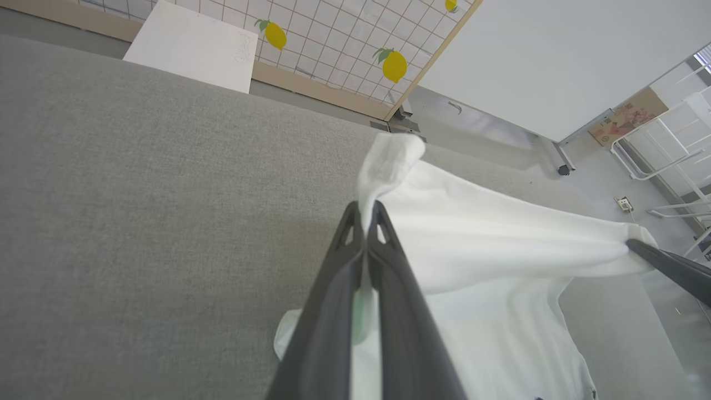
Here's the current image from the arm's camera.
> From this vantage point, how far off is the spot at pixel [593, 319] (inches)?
It's about 13.2 in away.
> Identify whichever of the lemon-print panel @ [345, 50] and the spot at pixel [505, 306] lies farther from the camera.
The lemon-print panel @ [345, 50].
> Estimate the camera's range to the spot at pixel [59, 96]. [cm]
Roughly 19.9 cm from the viewpoint.
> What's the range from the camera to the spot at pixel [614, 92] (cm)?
123.5 cm or so.
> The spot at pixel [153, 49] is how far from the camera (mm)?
About 522 mm from the camera.
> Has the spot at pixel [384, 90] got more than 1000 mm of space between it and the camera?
no
